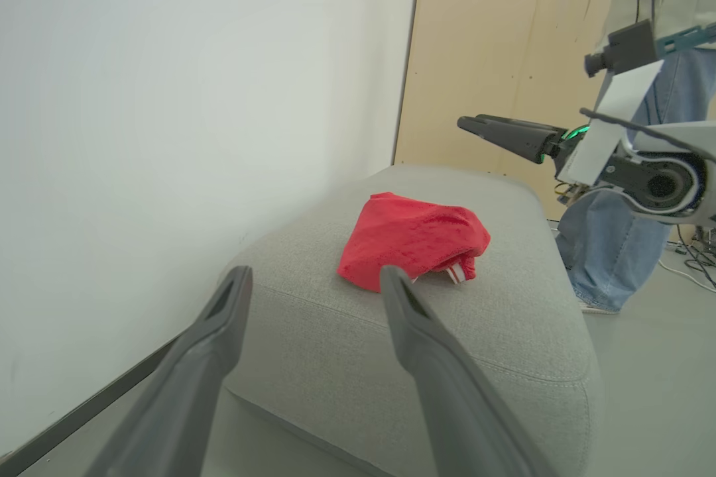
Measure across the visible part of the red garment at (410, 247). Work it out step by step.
Physical span ~ 17.0 cm
Edge pixels: (351, 235), (474, 261)
Span in pixels = sqrt((474 - 351)**2 + (261 - 235)**2) = 126 px
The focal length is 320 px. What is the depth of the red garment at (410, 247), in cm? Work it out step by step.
Distance from the camera = focal length * physical span / span in pixels = 320 * 17.0 / 126 = 43.2 cm
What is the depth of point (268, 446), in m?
0.620
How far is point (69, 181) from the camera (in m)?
0.514
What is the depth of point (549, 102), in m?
1.499
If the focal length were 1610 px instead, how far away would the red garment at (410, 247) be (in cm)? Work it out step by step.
Distance from the camera = focal length * physical span / span in pixels = 1610 * 17.0 / 126 = 217.2 cm
